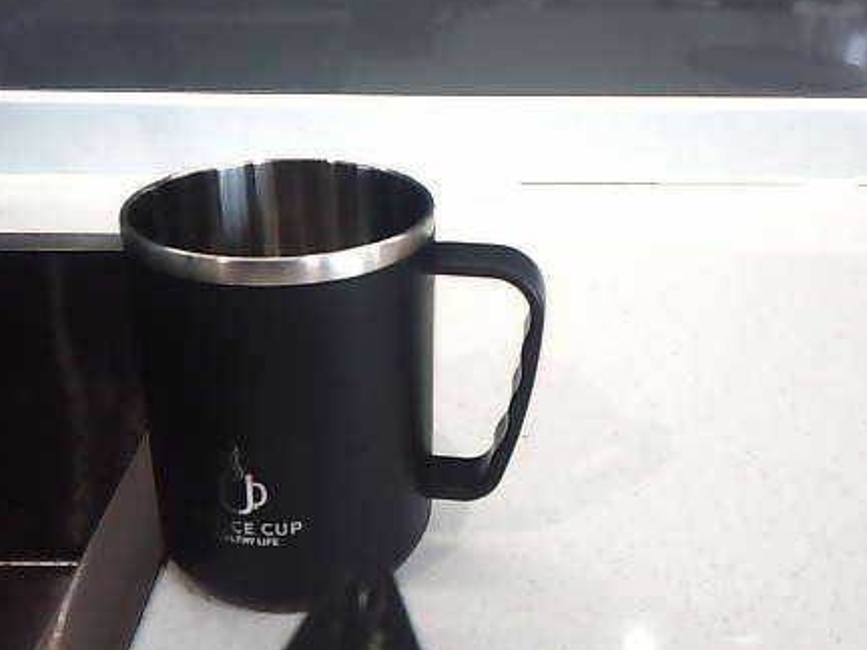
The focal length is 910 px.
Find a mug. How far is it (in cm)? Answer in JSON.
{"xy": [283, 382], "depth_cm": 22.4}
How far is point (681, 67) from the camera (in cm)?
61.7
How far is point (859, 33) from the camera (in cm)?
61.4
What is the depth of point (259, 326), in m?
0.217
